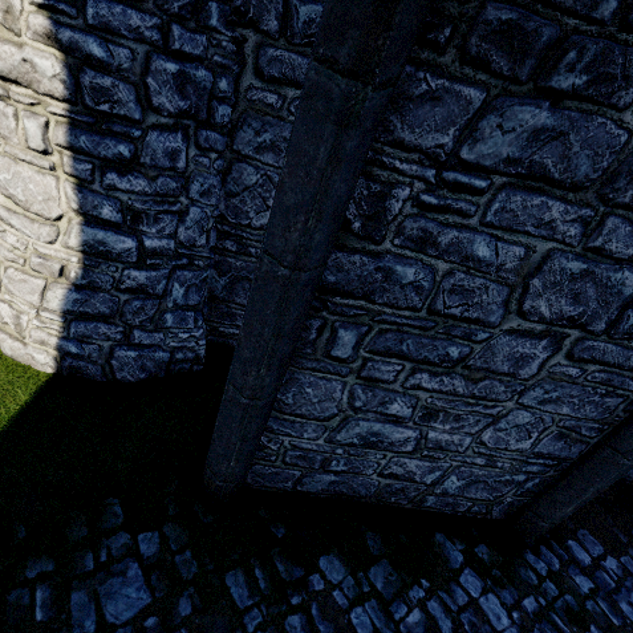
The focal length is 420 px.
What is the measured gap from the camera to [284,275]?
291cm

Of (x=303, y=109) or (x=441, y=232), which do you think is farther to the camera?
(x=441, y=232)

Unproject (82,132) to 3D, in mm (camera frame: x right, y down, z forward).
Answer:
(-2291, -1799, 3998)

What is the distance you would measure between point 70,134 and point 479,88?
365cm

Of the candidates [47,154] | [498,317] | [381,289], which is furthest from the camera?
[47,154]

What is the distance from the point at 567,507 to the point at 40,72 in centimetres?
713

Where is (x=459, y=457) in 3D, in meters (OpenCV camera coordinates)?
(1.55, 1.56, 4.81)

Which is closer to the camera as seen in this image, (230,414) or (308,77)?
(308,77)

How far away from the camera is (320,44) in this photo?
222cm

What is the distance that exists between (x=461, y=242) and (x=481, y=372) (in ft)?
4.63

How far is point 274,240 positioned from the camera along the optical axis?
287 cm

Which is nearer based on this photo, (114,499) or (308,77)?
(308,77)

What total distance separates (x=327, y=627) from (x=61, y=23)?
603 centimetres

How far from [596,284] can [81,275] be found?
5049 millimetres

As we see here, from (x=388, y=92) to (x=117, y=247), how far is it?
3485 millimetres

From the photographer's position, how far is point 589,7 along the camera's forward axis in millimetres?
2222

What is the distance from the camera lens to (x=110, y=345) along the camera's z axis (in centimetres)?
528

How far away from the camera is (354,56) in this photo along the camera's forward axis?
214 centimetres

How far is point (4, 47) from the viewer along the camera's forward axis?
3.58 meters

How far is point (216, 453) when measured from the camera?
13.9 ft

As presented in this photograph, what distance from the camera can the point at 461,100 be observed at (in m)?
2.54

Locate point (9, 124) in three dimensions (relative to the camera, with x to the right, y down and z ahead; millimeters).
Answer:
(-3001, -1878, 3932)

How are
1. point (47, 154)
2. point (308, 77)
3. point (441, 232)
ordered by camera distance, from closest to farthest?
point (308, 77), point (441, 232), point (47, 154)
